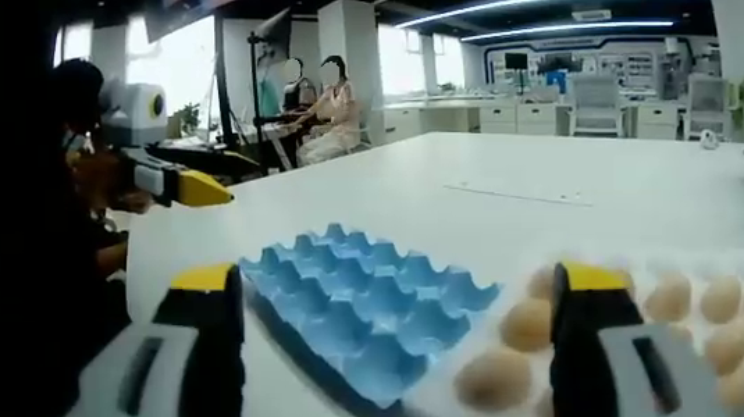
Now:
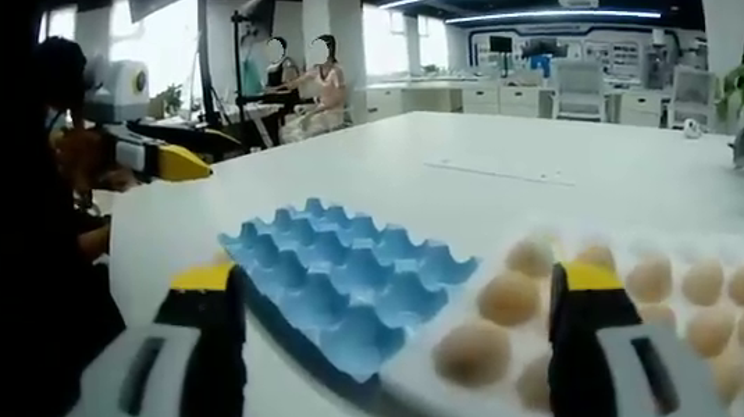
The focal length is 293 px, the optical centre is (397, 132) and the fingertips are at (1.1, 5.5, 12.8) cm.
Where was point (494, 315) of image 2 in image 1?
[515, 342]
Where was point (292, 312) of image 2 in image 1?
[315, 338]
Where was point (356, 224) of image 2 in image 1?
[378, 250]
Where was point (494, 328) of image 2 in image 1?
[515, 355]
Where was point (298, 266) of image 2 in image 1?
[320, 293]
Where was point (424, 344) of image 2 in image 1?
[446, 371]
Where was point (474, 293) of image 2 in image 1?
[496, 321]
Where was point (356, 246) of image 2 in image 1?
[378, 274]
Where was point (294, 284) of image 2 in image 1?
[316, 310]
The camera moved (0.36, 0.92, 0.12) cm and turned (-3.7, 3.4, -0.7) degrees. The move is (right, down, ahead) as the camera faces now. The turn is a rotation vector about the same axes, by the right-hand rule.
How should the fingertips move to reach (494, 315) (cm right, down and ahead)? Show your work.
Match in image 1: (515, 342)
Lens distortion: too large to triangulate
Depth by eye: about 15.1 cm
Right of the camera: about 6.1 cm
Down from the camera: about 11.6 cm
Offset = (right, down, depth) - fingertips = (6.1, 11.6, 15.1) - (1.1, 5.5, 12.8) = (5.0, 6.1, 2.3) cm
Would closing now pinch that exact spot? no
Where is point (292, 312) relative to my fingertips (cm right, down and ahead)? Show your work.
Match in image 1: (315, 338)
Lens distortion: too large to triangulate
Depth by eye: about 16.7 cm
Right of the camera: about -7.3 cm
Down from the camera: about 12.6 cm
Offset = (right, down, depth) - fingertips = (-7.3, 12.6, 16.7) - (1.1, 5.5, 12.8) = (-8.4, 7.1, 3.9) cm
Would closing now pinch that exact spot? no
